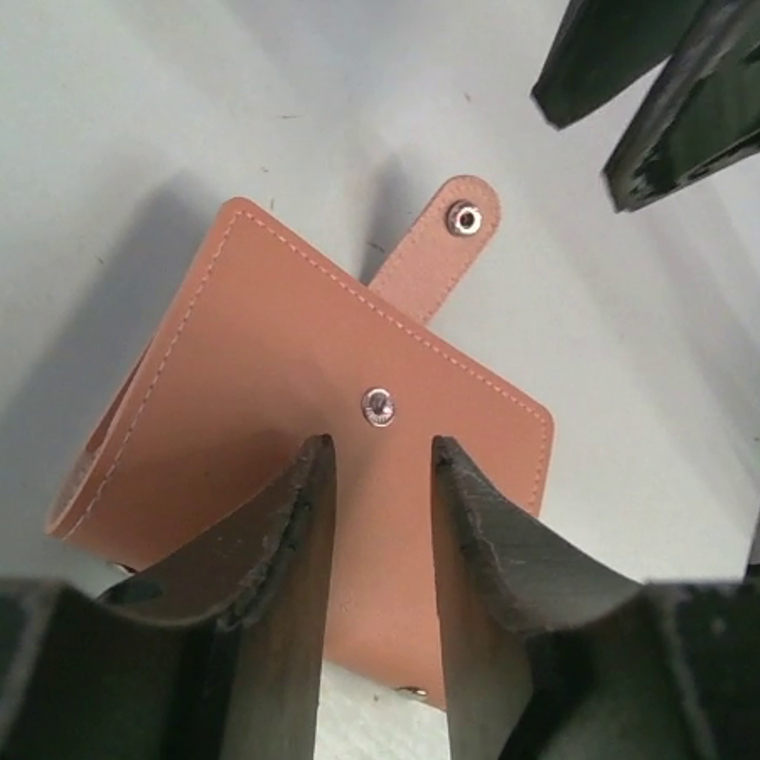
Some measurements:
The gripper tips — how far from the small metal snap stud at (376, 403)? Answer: 1.6 centimetres away.
